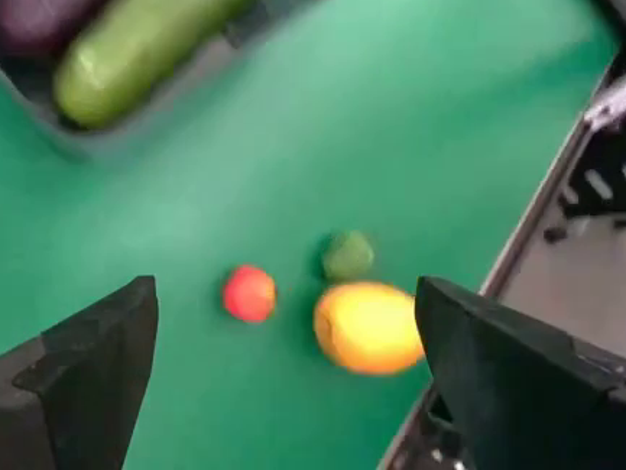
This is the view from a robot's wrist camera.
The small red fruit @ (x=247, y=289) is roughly 0.031 m across.
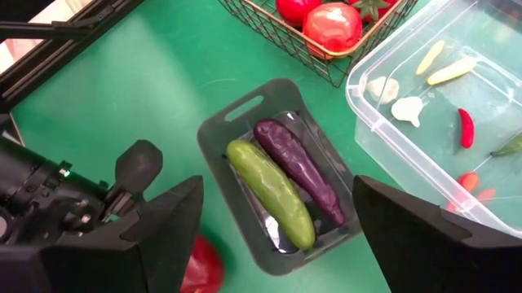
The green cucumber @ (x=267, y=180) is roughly 0.043 m across.
